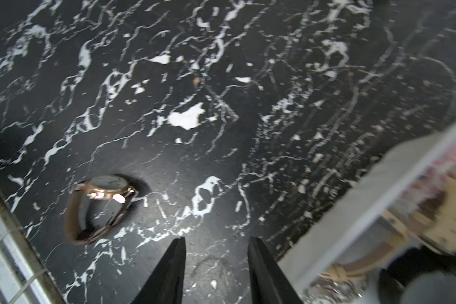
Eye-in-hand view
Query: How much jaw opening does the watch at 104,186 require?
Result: Something like 5.4 cm.
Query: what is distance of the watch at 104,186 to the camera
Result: Around 17.5 cm.
